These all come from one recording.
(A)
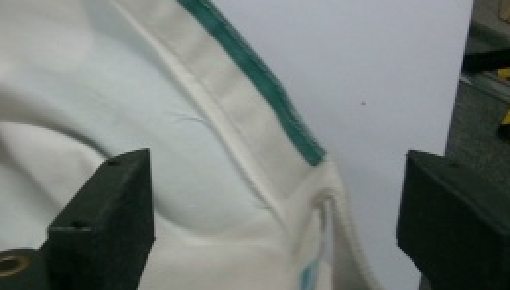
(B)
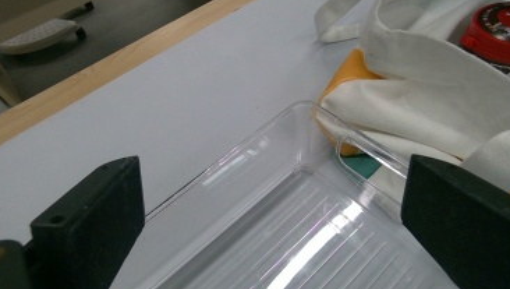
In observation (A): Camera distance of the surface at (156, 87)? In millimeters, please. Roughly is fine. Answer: 186 millimetres
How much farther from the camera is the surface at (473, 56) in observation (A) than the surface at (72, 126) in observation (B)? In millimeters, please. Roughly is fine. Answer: 850 millimetres
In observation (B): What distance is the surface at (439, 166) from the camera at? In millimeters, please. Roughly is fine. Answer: 86 millimetres
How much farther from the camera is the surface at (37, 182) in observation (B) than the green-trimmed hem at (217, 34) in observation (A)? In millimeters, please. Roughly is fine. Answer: 119 millimetres
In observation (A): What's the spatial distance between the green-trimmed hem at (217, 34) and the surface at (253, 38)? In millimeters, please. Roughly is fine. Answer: 105 millimetres
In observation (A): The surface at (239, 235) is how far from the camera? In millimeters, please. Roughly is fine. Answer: 182 millimetres
